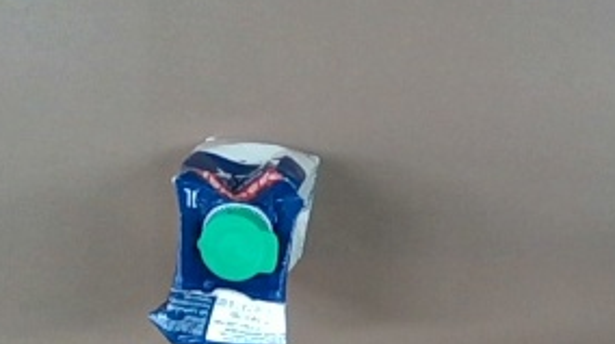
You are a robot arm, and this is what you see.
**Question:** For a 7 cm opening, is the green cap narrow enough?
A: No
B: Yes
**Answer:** B

